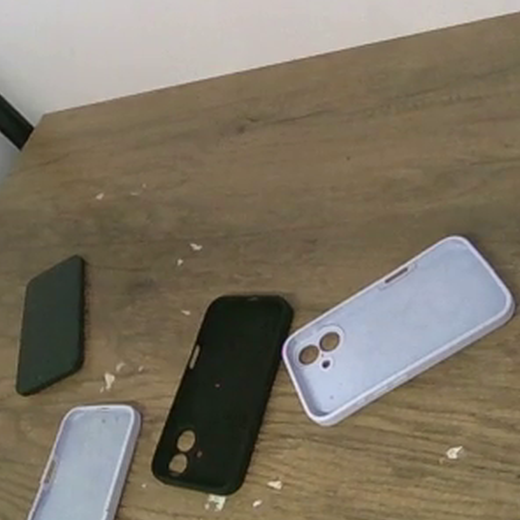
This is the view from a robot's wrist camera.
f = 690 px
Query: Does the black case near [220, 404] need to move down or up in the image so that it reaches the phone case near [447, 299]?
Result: up
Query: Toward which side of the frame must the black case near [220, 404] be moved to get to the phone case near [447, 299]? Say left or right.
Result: right
